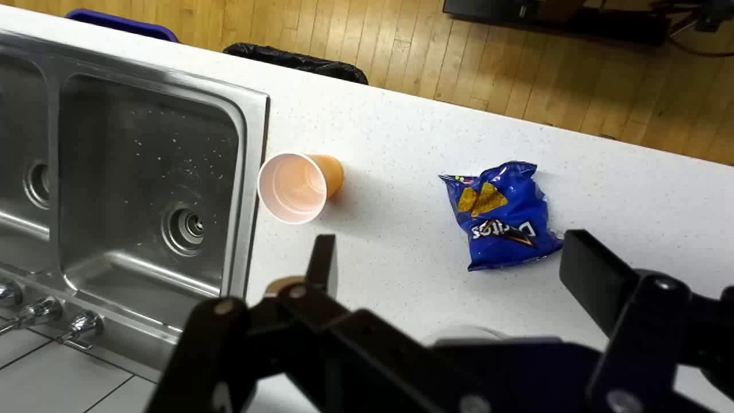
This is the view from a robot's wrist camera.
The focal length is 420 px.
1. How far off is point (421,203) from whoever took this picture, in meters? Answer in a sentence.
The z-distance from the camera to point (421,203) is 0.592 meters.
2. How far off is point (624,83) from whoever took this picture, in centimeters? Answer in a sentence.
Relative to the camera, point (624,83) sits at a depth of 139.7 centimeters.
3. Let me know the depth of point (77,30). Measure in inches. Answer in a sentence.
Point (77,30) appears at a camera distance of 27.1 inches.
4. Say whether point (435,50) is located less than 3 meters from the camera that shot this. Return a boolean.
true
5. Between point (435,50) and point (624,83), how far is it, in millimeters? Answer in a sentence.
Point (624,83) and point (435,50) sit about 638 millimeters from each other.
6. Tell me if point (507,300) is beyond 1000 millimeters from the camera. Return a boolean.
false
